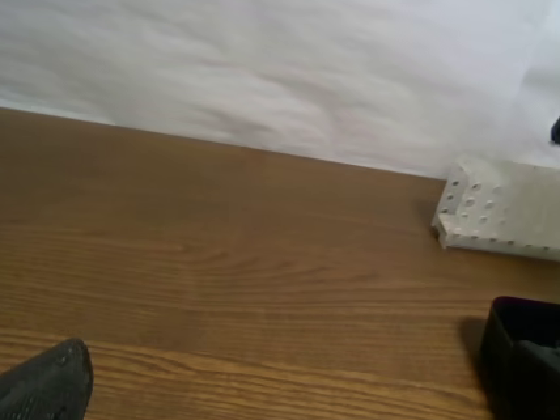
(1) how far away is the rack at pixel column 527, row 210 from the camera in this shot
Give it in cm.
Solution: ~45.6 cm
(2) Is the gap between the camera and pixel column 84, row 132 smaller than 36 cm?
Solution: No
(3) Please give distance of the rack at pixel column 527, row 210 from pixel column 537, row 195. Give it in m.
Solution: ~0.019 m
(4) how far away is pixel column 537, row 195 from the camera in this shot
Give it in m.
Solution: ~0.448 m
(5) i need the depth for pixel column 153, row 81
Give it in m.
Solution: ~0.595 m
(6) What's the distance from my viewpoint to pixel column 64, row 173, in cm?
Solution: ~49.7 cm
